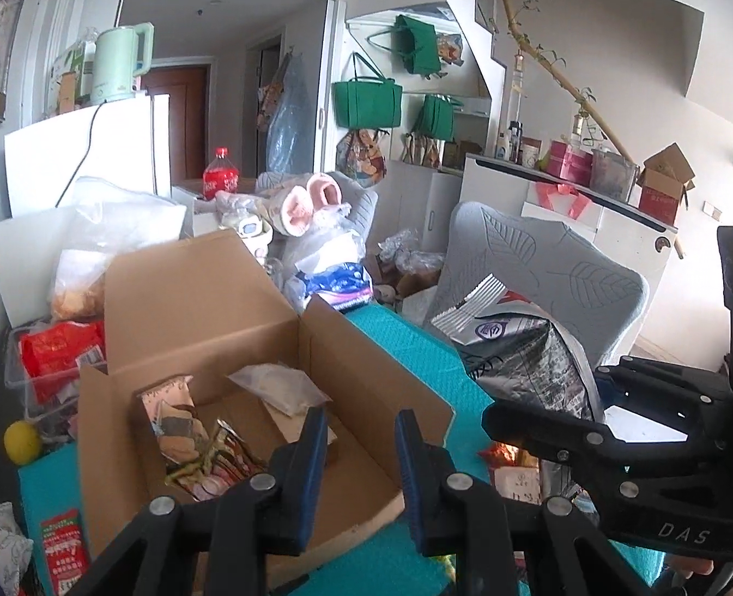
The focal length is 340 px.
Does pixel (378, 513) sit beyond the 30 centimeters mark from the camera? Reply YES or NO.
NO.
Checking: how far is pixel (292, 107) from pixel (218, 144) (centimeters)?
That's roughly 157.9 centimeters.
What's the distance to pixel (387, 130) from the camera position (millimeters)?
The depth is 2106 millimeters.
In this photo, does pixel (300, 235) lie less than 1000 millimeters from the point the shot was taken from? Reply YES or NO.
YES.
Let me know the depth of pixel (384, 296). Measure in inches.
79.2 inches or so.
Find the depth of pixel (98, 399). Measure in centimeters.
The camera is 21.4 centimeters from pixel (98, 399).
